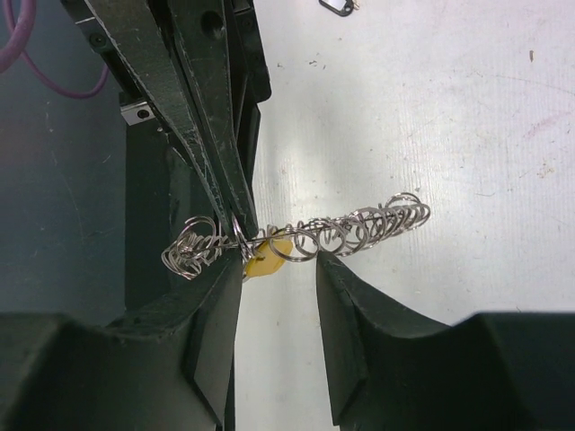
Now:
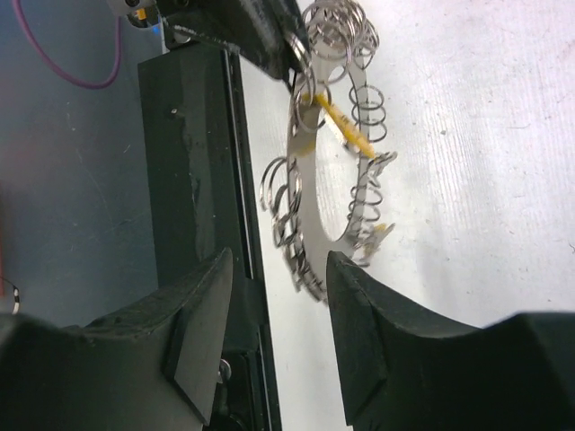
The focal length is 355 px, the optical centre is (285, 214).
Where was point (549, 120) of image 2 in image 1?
[511, 192]
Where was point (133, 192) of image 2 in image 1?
[108, 204]
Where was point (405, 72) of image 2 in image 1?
[389, 127]
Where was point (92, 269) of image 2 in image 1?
[56, 277]
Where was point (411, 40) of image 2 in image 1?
[397, 98]
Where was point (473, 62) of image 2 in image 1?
[450, 128]
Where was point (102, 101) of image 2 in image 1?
[85, 106]
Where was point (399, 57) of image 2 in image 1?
[384, 112]
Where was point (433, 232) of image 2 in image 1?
[398, 281]
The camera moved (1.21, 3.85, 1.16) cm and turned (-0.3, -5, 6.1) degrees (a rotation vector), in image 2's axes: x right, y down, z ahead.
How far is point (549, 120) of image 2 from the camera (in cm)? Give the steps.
Same point in image 1: (511, 192)
Lens distortion: small
Without the rotation = (511, 192) rotated by (0.3, 5, -6.1) degrees = (553, 162)
Disparity in y = 162 - 120 = 42 px
Pixels from centre = 162 - 214 = -52 px
Depth = (focal length * move down - pixels from centre * move ahead) / disparity = (355 * 3.85 - (-52) * 1.16) / 42 = (1366.75 - (-60.32)) / 42 = 1427.07 / 42 = 34.0 cm
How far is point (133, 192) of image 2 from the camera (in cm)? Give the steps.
Same point in image 1: (108, 204)
Lens distortion: small
Without the rotation = (108, 204) rotated by (0.3, 5, -6.1) degrees = (145, 219)
Disparity in y = 219 - 192 = 27 px
Pixels from centre = 219 - 214 = 5 px
Depth = (focal length * move down - pixels from centre * move ahead) / disparity = (355 * 3.85 - 5 * 1.16) / 27 = (1366.75 - 5.8) / 27 = 1360.95 / 27 = 50.4 cm
